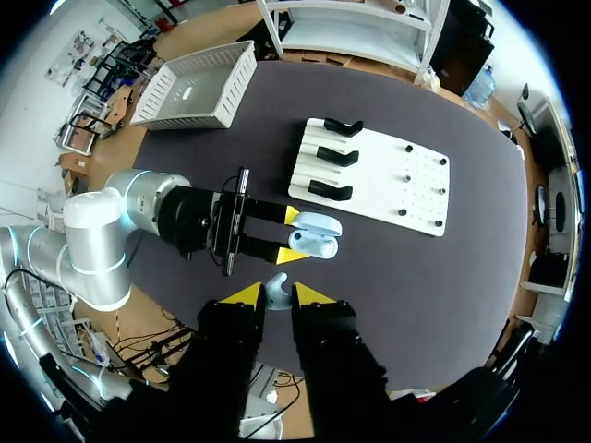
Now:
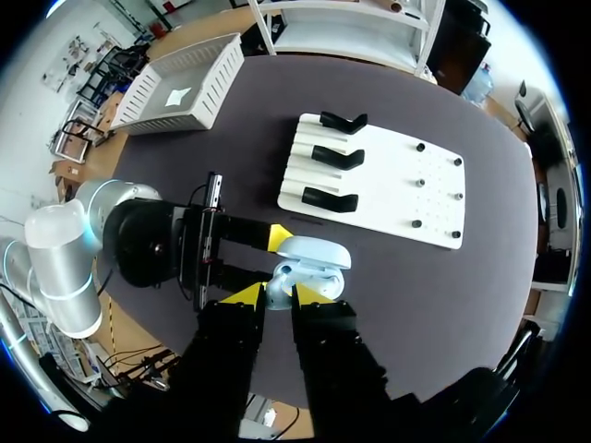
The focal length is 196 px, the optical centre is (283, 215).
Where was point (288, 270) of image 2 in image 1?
[299, 237]
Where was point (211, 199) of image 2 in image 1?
[240, 187]
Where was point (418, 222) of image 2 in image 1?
[404, 211]
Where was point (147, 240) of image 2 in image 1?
[196, 216]
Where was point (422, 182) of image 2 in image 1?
[408, 178]
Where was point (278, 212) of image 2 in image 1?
[289, 199]
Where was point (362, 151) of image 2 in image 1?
[357, 152]
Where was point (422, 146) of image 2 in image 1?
[410, 147]
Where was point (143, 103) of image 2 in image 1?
[161, 100]
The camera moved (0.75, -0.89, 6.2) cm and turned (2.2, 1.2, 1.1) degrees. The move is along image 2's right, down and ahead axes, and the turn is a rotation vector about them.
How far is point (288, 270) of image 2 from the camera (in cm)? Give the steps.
Match in image 1: (299, 237)
Lens distortion: small
With the camera's turn undone = (299, 237) rotated by (-2.2, -1.2, -1.1) degrees = (295, 244)
Shift in y = 244 - 270 = -26 px
Pixels from centre = 244 - 215 = 29 px
Depth = (focal length * move down - pixels from centre * move ahead) / shift = (196 * (-0.89) - 29 * 6.2) / (-26) = (-174.44 - 179.8) / (-26) = -354.24 / (-26) = 13.6 cm
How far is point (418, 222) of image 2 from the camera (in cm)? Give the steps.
Match in image 1: (404, 211)
Lens distortion: too large to triangulate
Estimated depth: about 21.8 cm
